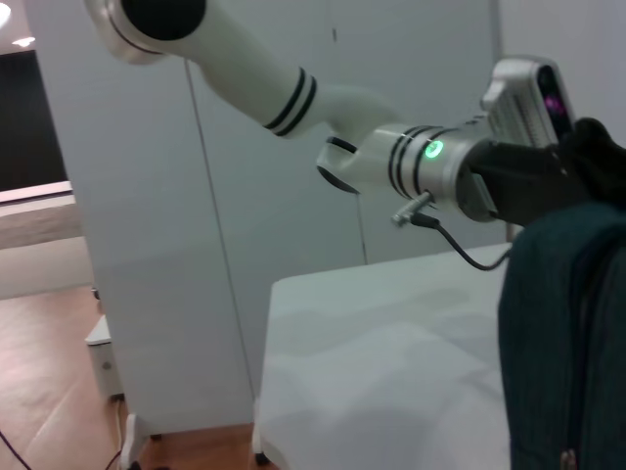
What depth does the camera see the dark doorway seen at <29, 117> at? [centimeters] about 456.8 centimeters
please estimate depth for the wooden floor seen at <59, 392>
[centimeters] about 236.5 centimeters
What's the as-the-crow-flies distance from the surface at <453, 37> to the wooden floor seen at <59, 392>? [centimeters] about 197.7 centimeters
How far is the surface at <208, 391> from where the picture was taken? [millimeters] about 1718 millimeters
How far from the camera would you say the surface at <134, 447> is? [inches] about 70.9 inches
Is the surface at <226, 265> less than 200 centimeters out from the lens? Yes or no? yes
